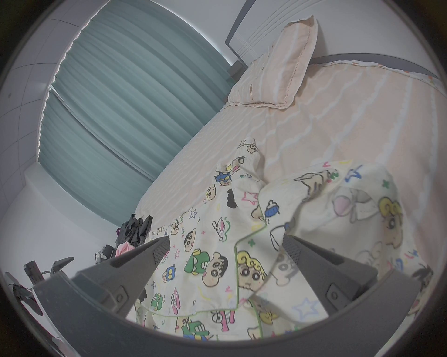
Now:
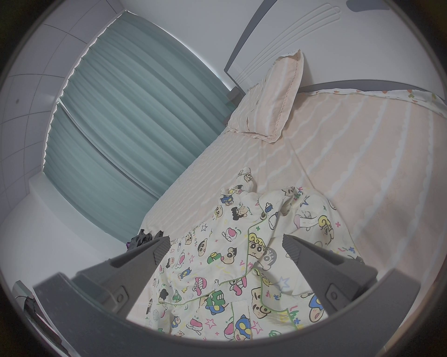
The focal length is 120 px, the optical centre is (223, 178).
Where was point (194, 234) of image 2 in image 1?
[181, 221]
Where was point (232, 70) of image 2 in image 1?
[234, 42]
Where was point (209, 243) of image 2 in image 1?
[197, 235]
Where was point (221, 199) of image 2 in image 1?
[216, 177]
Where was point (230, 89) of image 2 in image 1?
[231, 64]
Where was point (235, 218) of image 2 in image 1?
[230, 204]
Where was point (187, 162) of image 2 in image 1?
[184, 142]
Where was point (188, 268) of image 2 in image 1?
[173, 266]
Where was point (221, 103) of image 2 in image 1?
[221, 79]
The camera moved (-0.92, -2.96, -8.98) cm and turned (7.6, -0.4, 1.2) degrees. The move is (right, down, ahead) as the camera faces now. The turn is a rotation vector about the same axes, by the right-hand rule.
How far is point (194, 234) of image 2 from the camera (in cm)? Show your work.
Match in image 1: (181, 221)
Lens distortion: small
Without the rotation = (181, 221) rotated by (-7.6, 0.4, -1.2) degrees = (181, 241)
Shift in x = 181 - 194 = -13 px
Pixels from centre = 181 - 223 = -42 px
Depth = (focal length × move right - pixels from centre × move ahead) / shift = (120 × (-0.92) - (-42) × (-8.98)) / (-13) = (-110.4 - 377.16) / (-13) = -487.56 / (-13) = 37.5 cm
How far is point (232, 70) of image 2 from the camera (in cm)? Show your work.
Match in image 1: (234, 42)
Lens distortion: too large to triangulate
Estimated depth ≈ 82.5 cm
